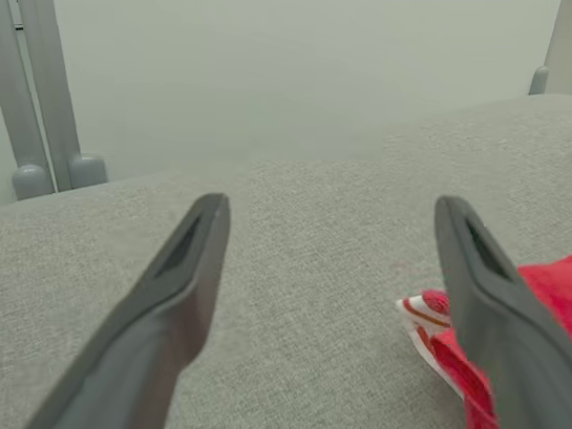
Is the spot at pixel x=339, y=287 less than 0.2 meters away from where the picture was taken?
No.
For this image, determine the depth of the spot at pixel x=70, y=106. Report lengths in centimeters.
64.8 centimeters.
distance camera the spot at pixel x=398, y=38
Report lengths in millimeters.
841 millimeters.
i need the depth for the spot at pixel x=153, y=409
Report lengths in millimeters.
73 millimeters.
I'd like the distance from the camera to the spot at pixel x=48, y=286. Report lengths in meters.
0.275 meters.
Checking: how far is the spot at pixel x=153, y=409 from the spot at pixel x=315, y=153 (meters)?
0.364 meters.
